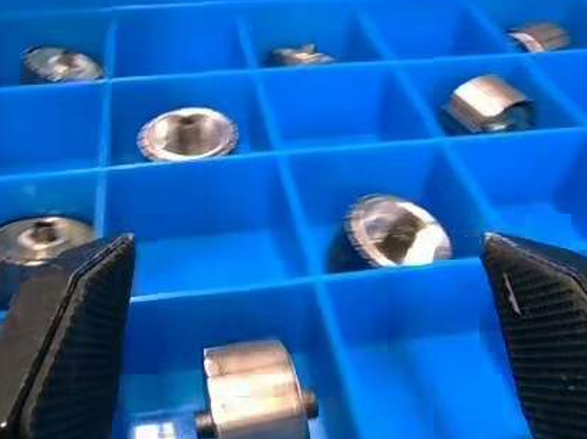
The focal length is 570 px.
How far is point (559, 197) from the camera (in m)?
0.20
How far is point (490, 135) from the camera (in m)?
0.18
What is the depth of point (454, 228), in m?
0.17
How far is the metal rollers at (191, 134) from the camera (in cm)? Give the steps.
Real size ≈ 3.5 cm
Edge pixels: (138, 134), (237, 134)
Apparent size = 237 − 138 = 99 px
Depth = focal length × real size / apparent size = 570 × 3.5 / 99 = 20.2 cm
